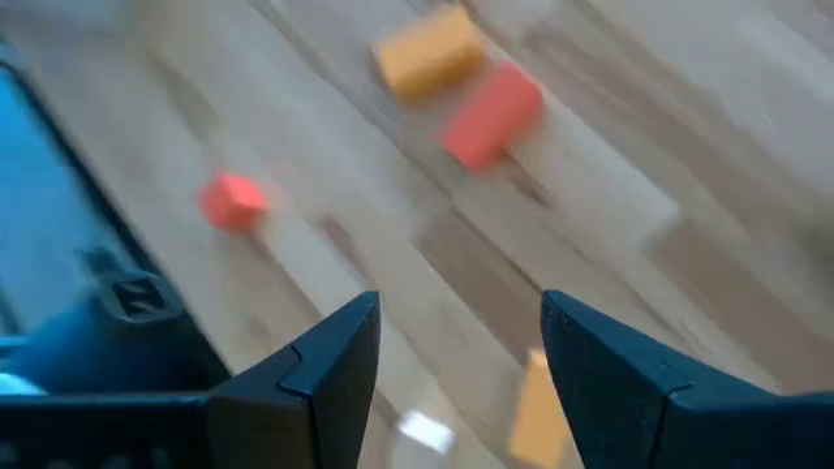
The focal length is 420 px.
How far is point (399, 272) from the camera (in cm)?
29.0
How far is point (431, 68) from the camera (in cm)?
26.4
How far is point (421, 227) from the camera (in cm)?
28.5
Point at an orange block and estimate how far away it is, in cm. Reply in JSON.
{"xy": [502, 108], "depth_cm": 24.0}
